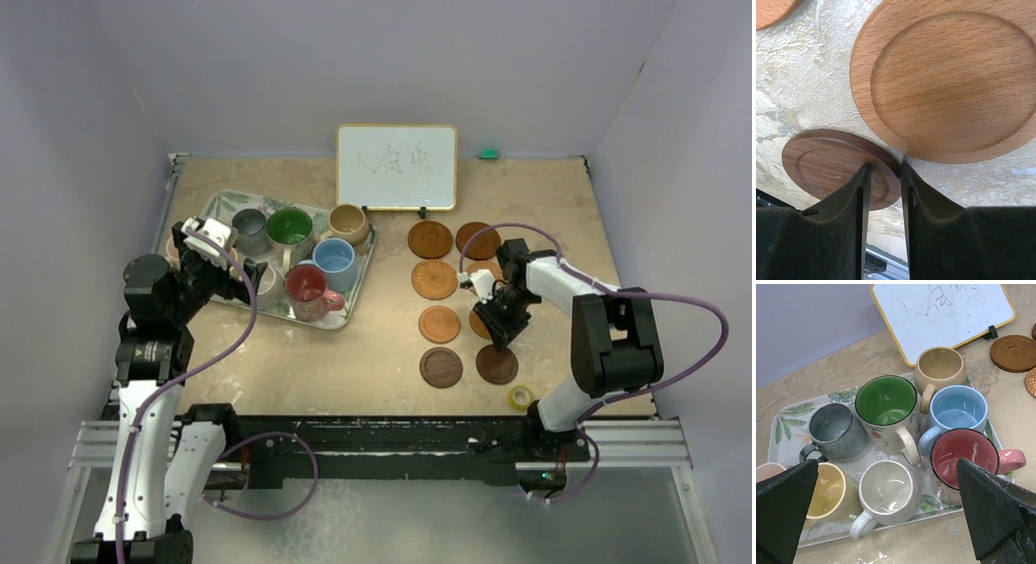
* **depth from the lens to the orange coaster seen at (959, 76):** 93 mm
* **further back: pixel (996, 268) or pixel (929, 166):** Pixel (929, 166)
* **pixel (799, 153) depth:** 152 mm
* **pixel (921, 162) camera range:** 146 mm
